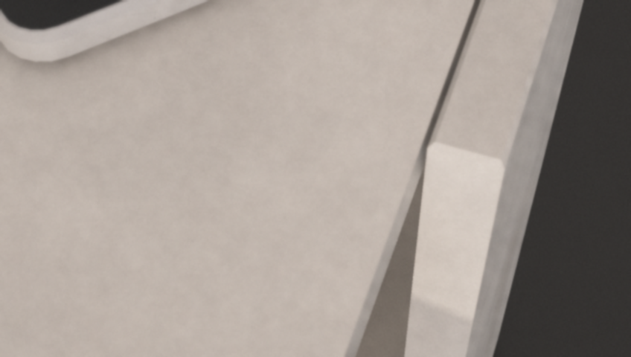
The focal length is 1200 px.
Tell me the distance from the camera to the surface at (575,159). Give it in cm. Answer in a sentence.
The surface at (575,159) is at a depth of 73.4 cm.
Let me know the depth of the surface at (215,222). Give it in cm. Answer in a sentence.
Measured from the camera, the surface at (215,222) is 20.3 cm away.
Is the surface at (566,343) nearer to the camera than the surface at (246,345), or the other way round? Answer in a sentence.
Looking at the surface at (246,345) and the surface at (566,343), the camera sits closer to the surface at (246,345).
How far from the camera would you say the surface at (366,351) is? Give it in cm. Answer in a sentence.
The surface at (366,351) has a depth from the camera of 42.0 cm.
